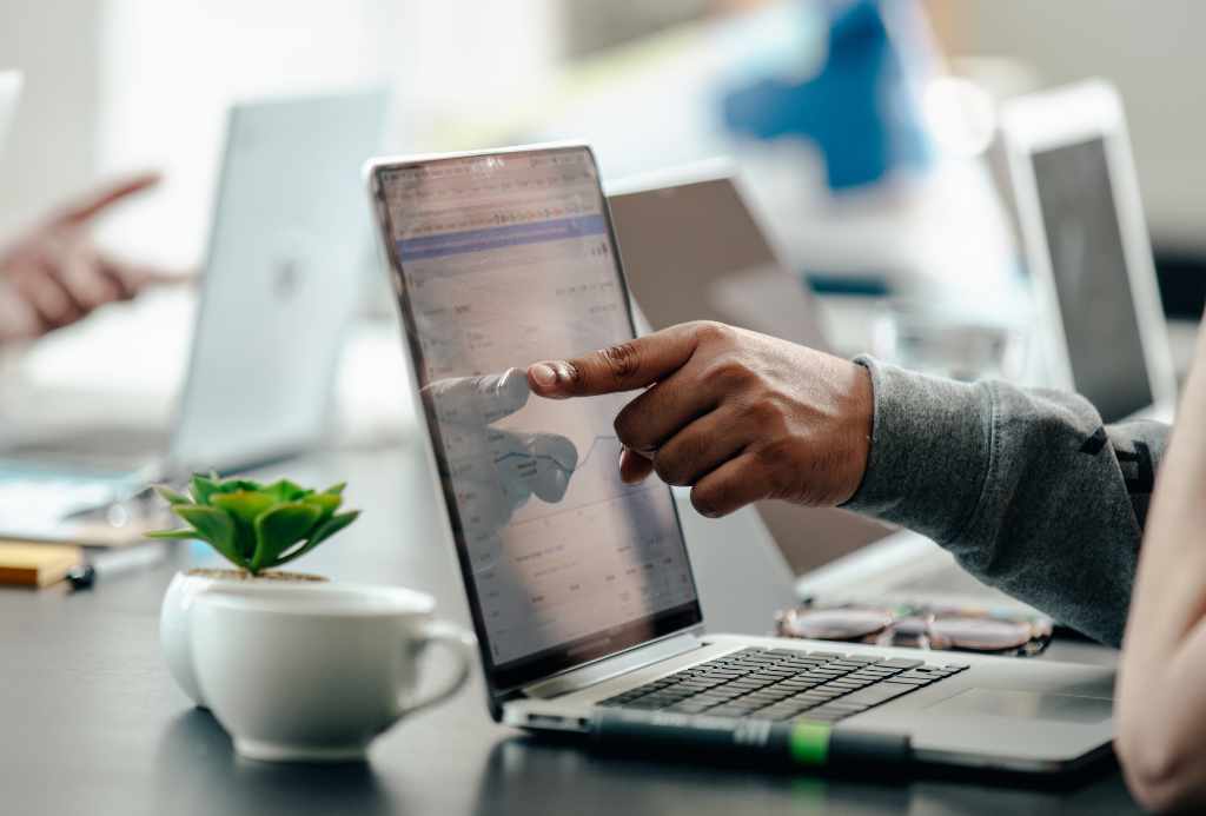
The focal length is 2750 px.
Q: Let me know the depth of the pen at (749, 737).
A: Looks like 108.3 centimeters.
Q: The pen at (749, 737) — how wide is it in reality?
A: I'd estimate 1.5 centimeters.
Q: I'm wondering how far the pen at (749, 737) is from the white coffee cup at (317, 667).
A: Around 17.2 centimeters.
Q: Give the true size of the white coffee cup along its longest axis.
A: I'd guess 10.9 centimeters.
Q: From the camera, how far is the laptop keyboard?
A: Its depth is about 116.5 centimeters.
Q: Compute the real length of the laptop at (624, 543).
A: About 38.4 centimeters, I think.
